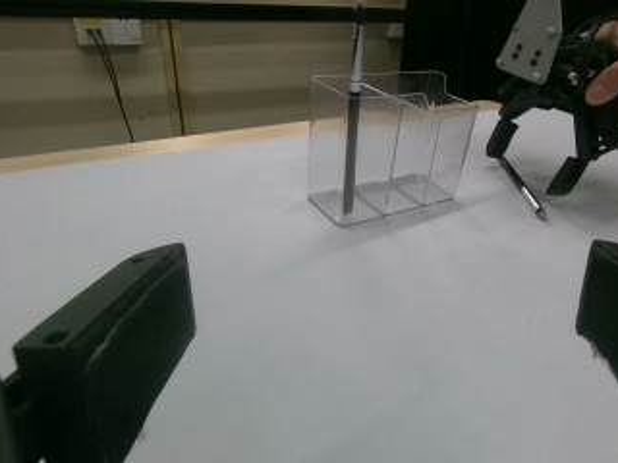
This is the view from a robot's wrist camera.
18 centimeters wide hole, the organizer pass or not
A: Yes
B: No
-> A
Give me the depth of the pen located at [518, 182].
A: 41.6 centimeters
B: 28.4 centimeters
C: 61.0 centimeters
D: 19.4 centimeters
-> A
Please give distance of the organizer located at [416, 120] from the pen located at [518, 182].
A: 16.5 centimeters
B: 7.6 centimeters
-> A
